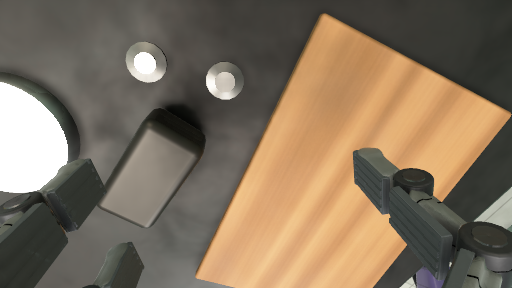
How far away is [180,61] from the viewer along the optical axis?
0.216 metres

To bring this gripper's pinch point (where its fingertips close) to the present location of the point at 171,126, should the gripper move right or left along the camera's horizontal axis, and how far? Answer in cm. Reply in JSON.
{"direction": "left", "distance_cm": 5.2}

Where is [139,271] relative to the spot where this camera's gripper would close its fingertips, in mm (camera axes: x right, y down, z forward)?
(-56, 46, 6)

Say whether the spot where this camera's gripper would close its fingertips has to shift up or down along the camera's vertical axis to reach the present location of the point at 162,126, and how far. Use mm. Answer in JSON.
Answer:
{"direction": "up", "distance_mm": 38}

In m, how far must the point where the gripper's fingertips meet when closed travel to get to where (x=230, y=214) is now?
0.122

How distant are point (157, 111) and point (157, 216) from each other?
0.278 feet

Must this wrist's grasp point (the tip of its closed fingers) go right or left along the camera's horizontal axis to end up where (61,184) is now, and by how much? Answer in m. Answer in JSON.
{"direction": "left", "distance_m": 0.069}

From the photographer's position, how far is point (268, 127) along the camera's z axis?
23.5 cm

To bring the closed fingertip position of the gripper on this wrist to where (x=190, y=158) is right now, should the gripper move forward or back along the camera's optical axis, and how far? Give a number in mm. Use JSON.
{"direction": "forward", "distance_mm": 54}

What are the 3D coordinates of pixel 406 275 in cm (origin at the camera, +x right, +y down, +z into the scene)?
(18.1, 15.8, 33.7)

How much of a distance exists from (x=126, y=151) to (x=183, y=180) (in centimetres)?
4.6

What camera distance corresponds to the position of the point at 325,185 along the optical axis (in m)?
0.262

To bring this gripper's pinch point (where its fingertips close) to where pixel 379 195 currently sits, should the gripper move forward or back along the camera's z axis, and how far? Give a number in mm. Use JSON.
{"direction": "back", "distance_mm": 25}

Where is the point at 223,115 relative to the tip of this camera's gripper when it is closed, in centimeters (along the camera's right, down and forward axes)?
(-1.7, -5.0, 8.5)

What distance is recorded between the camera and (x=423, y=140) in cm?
25.2

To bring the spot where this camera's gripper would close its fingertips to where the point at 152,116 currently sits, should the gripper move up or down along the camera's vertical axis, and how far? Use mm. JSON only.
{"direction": "up", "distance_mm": 46}

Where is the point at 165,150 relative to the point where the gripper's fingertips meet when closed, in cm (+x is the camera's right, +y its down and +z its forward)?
(-5.5, -2.1, 5.0)

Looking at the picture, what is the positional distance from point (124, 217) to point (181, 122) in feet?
0.288

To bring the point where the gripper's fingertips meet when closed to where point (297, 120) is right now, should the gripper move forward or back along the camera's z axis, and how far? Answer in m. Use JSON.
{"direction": "forward", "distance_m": 0.082}

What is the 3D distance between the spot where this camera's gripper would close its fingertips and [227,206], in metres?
0.124
